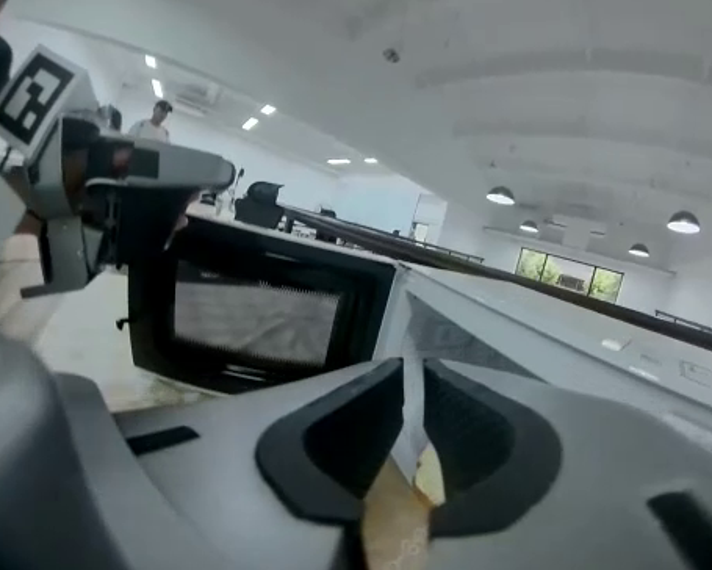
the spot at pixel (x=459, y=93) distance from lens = 2.96 metres.
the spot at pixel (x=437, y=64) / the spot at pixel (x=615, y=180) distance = 4.39 metres.
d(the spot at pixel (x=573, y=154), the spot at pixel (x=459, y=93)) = 2.59 metres.
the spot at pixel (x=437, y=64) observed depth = 2.52 metres.
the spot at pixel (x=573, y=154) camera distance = 2.83 metres.
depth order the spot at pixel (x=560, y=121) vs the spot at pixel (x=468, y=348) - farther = The spot at pixel (x=560, y=121).
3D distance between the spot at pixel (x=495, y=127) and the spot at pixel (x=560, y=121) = 1.30 metres.
